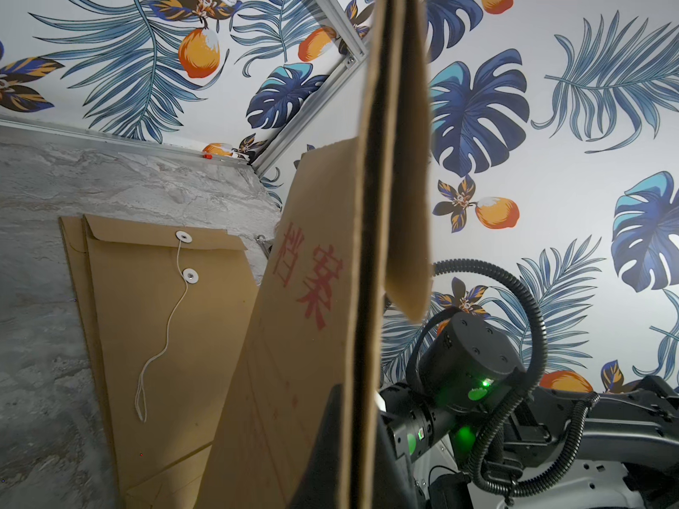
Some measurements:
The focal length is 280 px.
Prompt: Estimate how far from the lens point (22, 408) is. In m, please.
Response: 0.258 m

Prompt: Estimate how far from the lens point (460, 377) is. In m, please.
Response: 0.243 m

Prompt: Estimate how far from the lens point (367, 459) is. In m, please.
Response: 0.066 m

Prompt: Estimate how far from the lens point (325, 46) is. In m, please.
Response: 0.624 m

